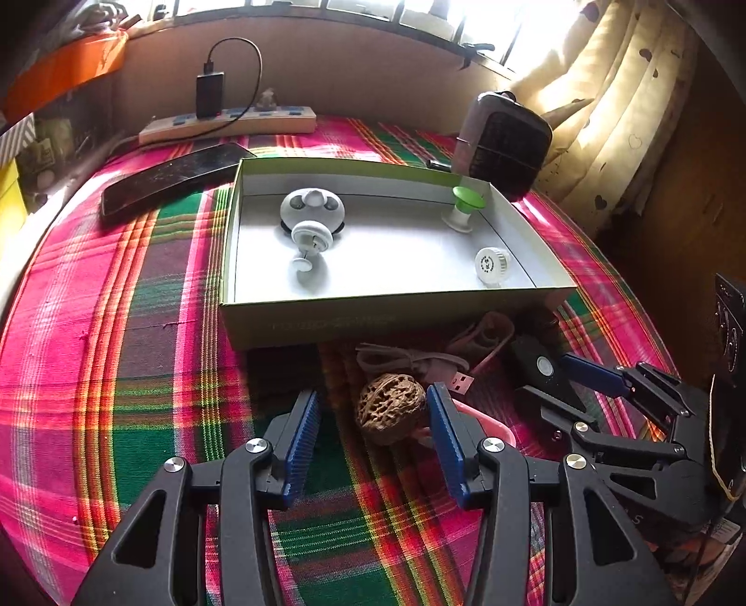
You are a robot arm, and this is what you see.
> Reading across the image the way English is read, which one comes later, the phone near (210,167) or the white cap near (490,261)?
the white cap
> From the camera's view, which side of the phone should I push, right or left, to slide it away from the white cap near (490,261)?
right
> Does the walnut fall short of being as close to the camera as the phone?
no
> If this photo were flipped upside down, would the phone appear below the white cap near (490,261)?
yes
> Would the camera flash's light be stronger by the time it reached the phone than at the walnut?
no
